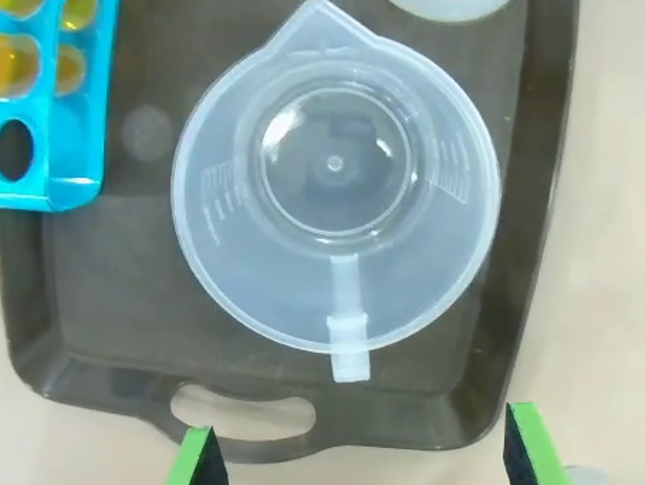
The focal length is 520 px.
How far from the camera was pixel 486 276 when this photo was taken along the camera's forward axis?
10.66 inches

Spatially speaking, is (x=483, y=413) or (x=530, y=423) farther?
(x=483, y=413)

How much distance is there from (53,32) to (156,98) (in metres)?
0.070

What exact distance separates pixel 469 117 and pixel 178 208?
0.089 metres

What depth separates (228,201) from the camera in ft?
0.607

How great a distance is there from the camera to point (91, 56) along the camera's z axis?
0.225 metres

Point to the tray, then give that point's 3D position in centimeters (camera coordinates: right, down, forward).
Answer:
(142,349), at (-10.6, 6.2, 28.8)

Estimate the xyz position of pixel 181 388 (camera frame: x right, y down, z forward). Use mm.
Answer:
(-85, 87, 293)

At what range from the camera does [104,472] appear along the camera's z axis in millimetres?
318

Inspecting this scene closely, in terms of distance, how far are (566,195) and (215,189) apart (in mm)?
193

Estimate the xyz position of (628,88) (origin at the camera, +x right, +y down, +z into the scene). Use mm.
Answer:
(170, -89, 245)

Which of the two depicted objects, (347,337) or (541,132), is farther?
(541,132)

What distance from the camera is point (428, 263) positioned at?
7.14 inches

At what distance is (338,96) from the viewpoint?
248 mm

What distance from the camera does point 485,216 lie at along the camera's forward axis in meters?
0.148

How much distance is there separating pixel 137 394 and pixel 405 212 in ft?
0.604

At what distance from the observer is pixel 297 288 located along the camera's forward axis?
0.629ft

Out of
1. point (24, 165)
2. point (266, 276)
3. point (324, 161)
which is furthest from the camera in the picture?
point (324, 161)
